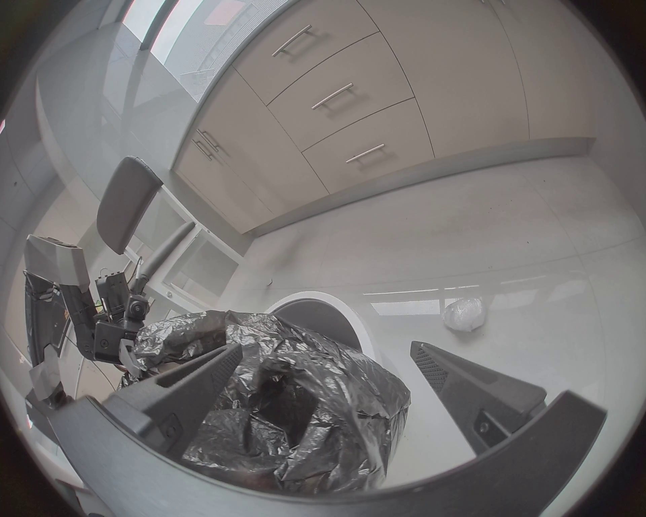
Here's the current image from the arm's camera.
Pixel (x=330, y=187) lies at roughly 73 cm from the camera.
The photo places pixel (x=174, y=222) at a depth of 83 cm.
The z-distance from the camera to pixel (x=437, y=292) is 36 cm.
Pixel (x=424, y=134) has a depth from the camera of 44 cm.
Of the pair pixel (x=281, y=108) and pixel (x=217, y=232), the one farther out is pixel (x=217, y=232).
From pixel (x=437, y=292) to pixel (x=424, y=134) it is 49 cm.
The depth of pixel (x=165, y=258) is 32 cm.
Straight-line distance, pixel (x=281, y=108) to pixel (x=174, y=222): 88 cm.
